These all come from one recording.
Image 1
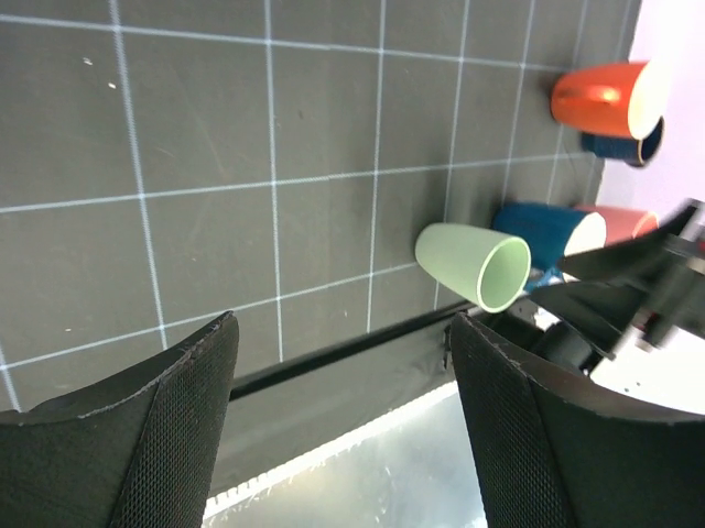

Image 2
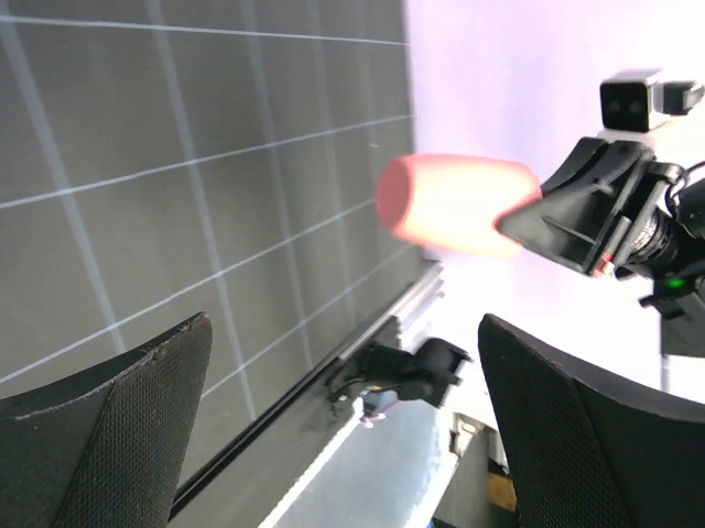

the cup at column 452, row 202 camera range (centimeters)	28.9
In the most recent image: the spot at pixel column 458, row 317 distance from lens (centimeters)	91.8
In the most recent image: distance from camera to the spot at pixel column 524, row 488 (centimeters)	11.0
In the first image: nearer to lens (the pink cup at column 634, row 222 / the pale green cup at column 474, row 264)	pale green cup
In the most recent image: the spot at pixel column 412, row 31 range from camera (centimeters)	69.4
